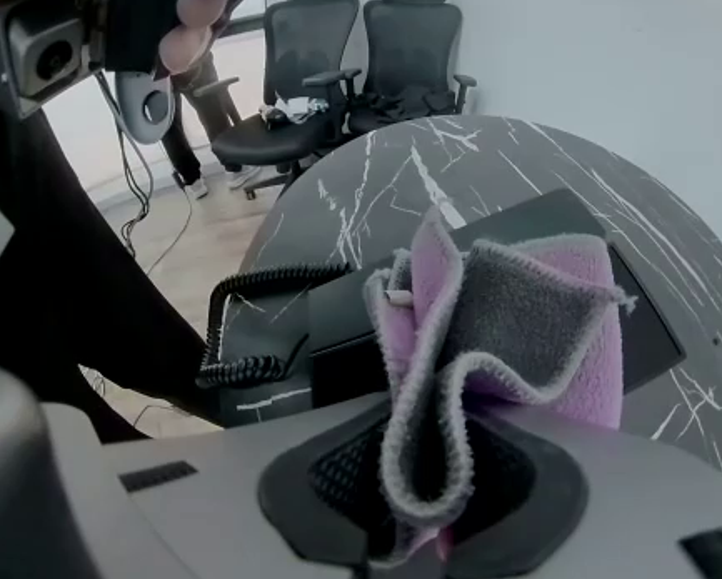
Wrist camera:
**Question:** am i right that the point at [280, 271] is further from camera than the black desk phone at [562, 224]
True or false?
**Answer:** True

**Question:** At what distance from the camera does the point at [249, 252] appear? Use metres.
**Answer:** About 0.254 m

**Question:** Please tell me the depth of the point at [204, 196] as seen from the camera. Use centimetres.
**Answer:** About 164.0 cm

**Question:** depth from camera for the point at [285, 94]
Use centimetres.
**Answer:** About 116.1 cm

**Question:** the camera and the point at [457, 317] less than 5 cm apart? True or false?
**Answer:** False

